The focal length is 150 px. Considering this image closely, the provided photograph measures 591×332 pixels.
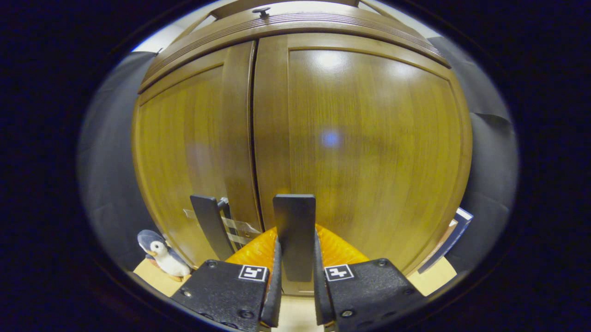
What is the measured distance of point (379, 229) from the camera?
0.143 meters

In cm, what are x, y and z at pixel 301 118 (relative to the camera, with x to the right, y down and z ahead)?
(0.5, -4.9, 11.9)

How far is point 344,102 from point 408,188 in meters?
0.121

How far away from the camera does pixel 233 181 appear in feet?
0.446

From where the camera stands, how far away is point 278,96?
4.53 inches

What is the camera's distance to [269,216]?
14.7 centimetres

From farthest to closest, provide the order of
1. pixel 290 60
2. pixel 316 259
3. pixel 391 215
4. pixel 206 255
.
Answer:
pixel 206 255 > pixel 391 215 > pixel 290 60 > pixel 316 259

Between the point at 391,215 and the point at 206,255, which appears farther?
the point at 206,255

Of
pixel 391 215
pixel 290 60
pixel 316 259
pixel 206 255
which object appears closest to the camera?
pixel 316 259

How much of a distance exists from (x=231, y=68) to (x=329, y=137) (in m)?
0.133

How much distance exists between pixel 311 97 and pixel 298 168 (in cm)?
7.2

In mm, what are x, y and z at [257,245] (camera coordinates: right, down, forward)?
(-31, 68, 101)

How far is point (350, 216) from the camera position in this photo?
141mm

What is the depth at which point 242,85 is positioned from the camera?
0.111m

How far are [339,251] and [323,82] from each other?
156 millimetres

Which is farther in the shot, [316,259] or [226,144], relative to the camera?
[226,144]

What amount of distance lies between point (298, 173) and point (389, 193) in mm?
98

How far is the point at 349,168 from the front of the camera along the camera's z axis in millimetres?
128

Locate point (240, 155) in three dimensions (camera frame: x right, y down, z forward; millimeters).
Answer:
(-51, -15, 128)

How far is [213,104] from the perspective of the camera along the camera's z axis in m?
0.122

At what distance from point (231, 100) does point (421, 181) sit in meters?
0.221

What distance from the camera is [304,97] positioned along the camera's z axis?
114 millimetres
